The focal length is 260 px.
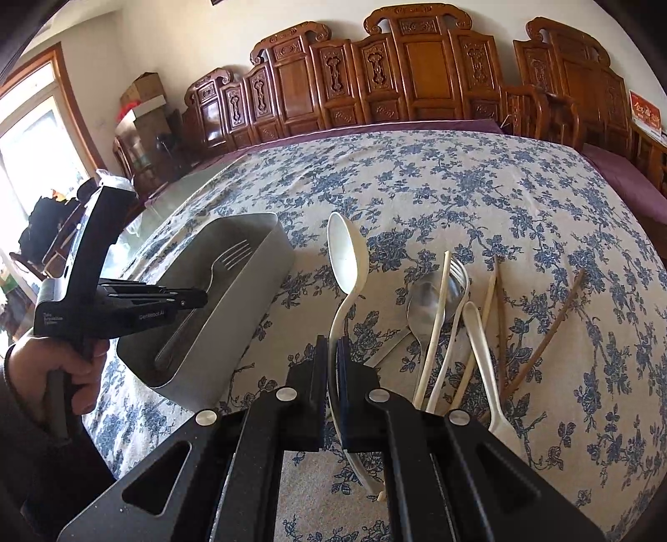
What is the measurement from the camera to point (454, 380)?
15.2 cm

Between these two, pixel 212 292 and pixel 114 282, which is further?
pixel 212 292

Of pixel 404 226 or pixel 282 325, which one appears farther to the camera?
pixel 404 226

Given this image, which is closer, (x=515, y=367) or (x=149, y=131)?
(x=515, y=367)

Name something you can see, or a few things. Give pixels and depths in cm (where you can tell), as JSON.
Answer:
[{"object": "spoon", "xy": [346, 254]}, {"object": "counter", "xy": [521, 199], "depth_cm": 26.0}]

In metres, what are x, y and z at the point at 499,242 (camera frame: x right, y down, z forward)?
(0.174, -0.041, 0.224)

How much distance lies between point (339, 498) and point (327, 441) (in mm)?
41

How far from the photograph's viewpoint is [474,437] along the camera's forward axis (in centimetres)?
5.6

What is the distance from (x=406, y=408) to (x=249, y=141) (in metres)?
1.711

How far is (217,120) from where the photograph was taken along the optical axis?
139.0cm

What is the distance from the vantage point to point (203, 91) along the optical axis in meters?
1.271

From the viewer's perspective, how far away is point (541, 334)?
0.148 metres

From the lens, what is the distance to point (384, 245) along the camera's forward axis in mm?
261

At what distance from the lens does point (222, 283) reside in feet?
0.944

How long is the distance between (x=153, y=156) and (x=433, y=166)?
6.456 ft

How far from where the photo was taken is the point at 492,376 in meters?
0.134

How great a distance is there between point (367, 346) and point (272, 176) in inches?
17.34

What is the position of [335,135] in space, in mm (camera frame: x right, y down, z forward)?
(17, -649, 1014)
